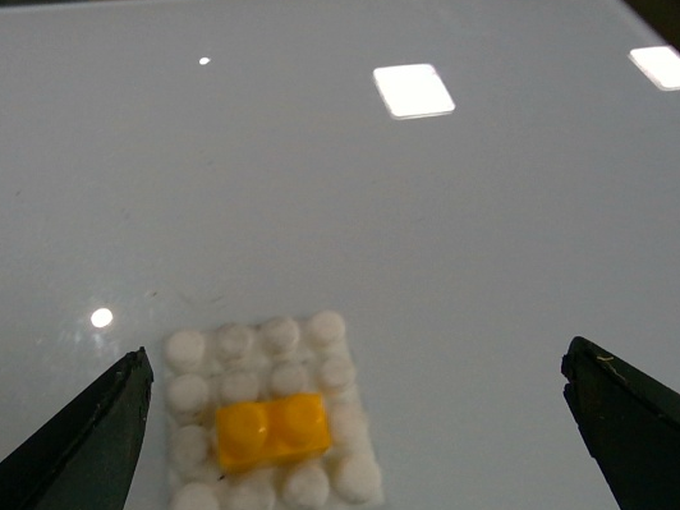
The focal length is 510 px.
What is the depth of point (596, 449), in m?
0.090
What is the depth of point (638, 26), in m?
0.676
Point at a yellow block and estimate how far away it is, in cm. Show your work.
Location: (285, 430)
Edge pixels: (218, 441), (326, 421)
Size in pixels = √((326 - 218)² + (441 - 421)²) = 110 px
True size ≈ 6.0 cm
Depth = focal length × true size / size in pixels = 510 × 6.0 / 110 = 27.8 cm
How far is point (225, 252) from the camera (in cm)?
41.4
